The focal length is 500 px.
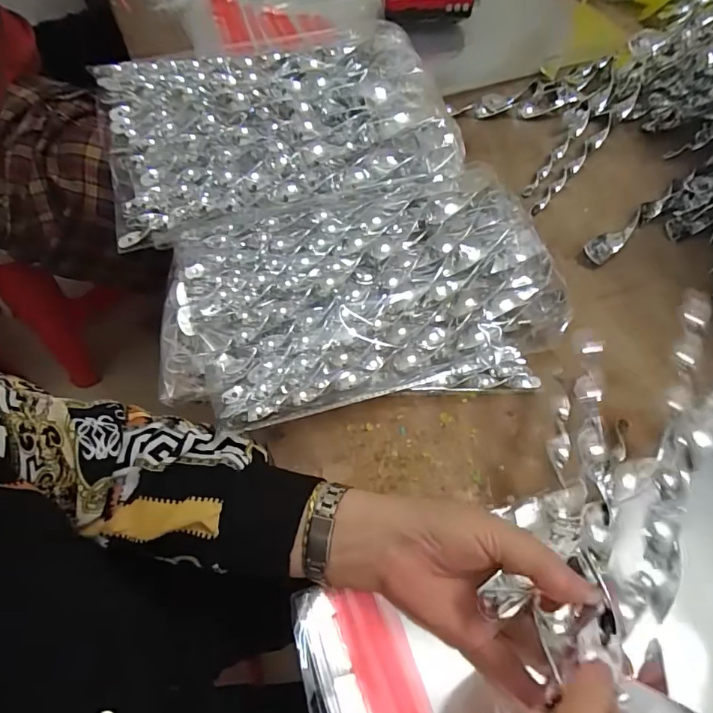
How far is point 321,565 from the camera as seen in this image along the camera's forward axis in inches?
11.84

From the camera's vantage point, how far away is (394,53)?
47.9cm

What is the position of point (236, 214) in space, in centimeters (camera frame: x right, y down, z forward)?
(-10.6, -12.5, 43.6)

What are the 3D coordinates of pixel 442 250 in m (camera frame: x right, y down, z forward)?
(0.073, -0.090, 0.427)

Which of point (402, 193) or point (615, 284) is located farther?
point (615, 284)

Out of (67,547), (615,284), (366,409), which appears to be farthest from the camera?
(67,547)

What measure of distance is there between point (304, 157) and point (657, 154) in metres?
0.441

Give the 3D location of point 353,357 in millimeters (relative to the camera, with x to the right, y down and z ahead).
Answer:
(-3, 1, 377)

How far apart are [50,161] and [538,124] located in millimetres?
645

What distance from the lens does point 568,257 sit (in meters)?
0.518

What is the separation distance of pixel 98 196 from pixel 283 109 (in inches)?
15.57

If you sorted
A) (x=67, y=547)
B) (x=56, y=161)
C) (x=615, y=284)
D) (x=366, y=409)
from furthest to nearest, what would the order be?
1. (x=56, y=161)
2. (x=67, y=547)
3. (x=615, y=284)
4. (x=366, y=409)

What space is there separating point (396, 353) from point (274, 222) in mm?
167

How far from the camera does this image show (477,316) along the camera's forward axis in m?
0.421

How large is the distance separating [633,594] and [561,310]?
0.234 meters

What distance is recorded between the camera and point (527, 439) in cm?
40.5

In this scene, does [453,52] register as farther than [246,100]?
Yes

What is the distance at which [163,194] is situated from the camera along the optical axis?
41.9 cm

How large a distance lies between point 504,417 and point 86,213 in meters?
0.634

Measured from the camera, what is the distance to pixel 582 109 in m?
0.611

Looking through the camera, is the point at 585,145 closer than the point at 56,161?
Yes

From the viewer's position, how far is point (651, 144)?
61.4 cm

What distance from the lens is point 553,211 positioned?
0.543 meters
